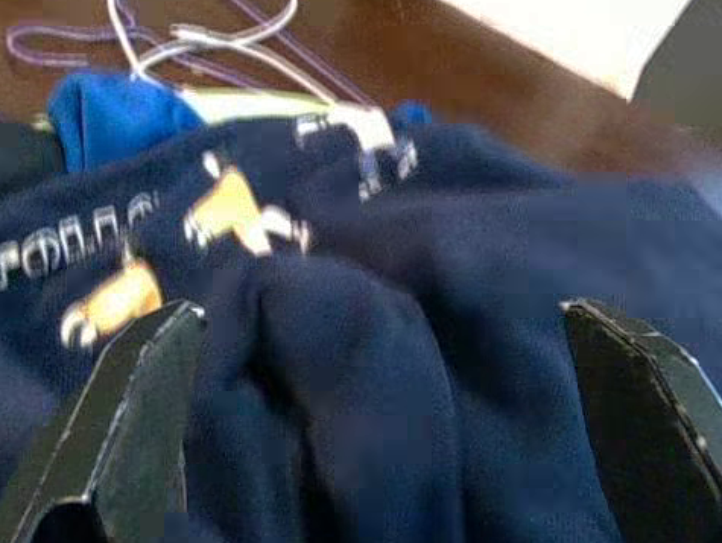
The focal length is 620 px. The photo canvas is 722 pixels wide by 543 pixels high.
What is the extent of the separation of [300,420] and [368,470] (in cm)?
2.2

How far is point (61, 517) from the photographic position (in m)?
0.063

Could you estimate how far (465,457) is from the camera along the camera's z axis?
0.506 feet

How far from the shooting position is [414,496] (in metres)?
0.147

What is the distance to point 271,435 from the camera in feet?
0.509

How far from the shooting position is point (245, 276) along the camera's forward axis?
177 millimetres

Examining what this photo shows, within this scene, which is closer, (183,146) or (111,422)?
(111,422)

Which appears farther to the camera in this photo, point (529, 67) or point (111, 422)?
point (529, 67)

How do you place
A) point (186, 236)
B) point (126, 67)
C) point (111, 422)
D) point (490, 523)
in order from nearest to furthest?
point (111, 422)
point (490, 523)
point (186, 236)
point (126, 67)

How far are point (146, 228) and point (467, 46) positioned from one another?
0.470 m

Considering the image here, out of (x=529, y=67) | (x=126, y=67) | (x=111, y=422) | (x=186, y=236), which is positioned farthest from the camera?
(x=529, y=67)

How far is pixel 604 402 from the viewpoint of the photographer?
3.80 inches

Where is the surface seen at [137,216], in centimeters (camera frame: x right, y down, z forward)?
(-7.4, -1.8, 20.1)

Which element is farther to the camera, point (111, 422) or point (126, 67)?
point (126, 67)

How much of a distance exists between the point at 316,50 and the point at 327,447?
39.6 cm

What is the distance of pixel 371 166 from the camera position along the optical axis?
23.3 cm

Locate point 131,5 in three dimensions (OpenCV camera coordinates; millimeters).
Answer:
(-171, -198, 441)

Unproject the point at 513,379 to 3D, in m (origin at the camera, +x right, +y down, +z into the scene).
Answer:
(0.040, 0.029, 0.167)

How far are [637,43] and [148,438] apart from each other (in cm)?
76.9

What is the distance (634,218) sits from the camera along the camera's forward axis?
0.219 m

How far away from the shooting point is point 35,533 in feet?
0.199

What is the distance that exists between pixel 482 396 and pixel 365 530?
47 mm

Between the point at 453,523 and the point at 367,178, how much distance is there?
12.9cm
